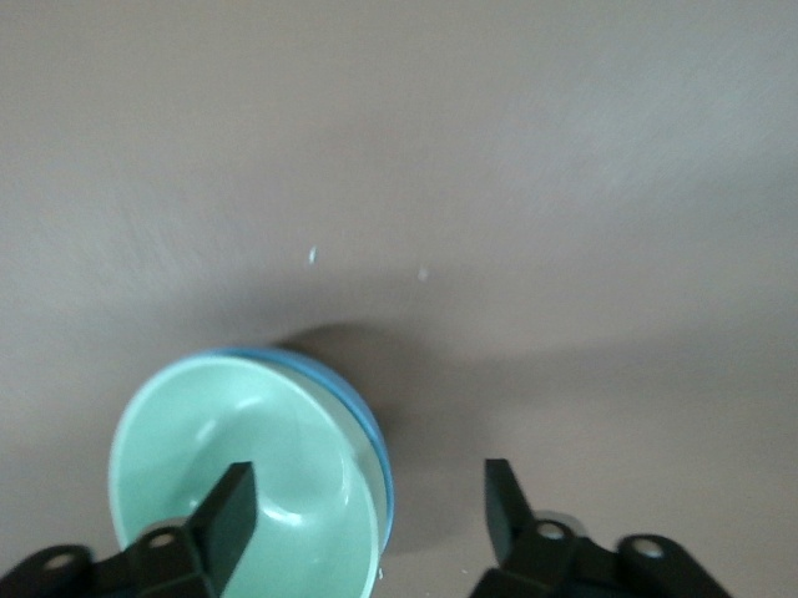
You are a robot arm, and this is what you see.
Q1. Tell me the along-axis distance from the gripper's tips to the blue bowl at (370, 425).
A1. 4.2 centimeters

